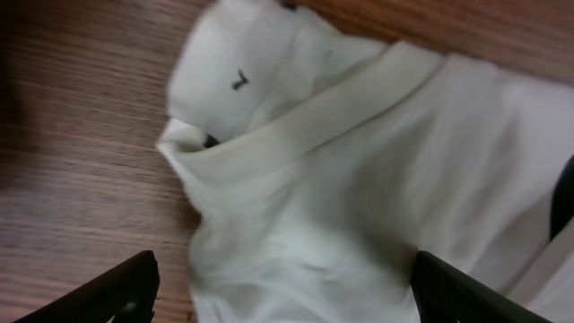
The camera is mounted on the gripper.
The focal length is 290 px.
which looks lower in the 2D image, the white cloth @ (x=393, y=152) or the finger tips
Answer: The finger tips
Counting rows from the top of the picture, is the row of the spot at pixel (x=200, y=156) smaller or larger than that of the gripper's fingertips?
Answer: Smaller
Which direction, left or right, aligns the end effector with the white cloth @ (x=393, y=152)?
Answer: Right
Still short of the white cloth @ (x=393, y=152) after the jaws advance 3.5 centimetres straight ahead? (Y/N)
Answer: N
